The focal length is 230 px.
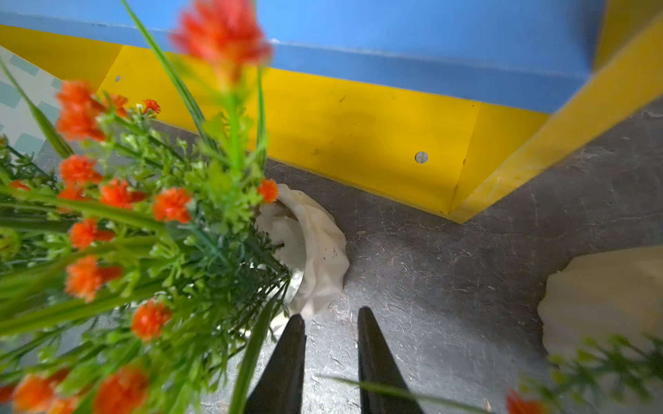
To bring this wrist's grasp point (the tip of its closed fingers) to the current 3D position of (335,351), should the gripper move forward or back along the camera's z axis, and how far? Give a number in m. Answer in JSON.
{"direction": "forward", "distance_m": 0.084}

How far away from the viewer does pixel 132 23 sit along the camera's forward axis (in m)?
0.10

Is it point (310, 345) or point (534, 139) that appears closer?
point (534, 139)

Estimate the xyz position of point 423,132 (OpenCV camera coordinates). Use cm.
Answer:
(8.1, -5.3, 19.3)

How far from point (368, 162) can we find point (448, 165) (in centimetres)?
6.2

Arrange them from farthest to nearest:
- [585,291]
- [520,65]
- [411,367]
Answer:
1. [411,367]
2. [585,291]
3. [520,65]

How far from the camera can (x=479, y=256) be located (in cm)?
16.8

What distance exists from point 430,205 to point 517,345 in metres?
0.10

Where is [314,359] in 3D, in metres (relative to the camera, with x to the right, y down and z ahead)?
(-0.009, 0.116, 0.181)

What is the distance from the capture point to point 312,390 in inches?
6.94

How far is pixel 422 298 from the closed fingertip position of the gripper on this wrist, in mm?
106

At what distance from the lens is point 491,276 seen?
0.16 meters

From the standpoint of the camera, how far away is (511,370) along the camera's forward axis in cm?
14.8

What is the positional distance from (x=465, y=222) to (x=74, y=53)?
50.6cm

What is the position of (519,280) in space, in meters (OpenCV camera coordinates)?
(0.132, 0.051, 0.158)

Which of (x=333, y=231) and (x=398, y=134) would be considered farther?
(x=398, y=134)

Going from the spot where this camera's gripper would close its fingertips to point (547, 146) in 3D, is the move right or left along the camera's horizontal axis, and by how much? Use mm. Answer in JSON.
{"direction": "right", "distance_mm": 64}

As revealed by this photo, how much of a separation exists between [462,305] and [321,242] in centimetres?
11.4

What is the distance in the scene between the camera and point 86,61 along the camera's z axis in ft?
1.06

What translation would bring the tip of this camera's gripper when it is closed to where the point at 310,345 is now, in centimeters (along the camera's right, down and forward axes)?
(-1.3, 5.7, 8.9)

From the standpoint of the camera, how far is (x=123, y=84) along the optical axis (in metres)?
0.33

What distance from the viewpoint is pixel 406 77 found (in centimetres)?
6.2

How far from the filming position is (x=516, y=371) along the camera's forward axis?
0.483 ft

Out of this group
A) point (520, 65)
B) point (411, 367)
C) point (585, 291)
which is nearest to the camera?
point (520, 65)

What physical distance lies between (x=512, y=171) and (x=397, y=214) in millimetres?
107

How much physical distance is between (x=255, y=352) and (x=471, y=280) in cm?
15.6

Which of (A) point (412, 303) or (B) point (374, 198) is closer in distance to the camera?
(A) point (412, 303)
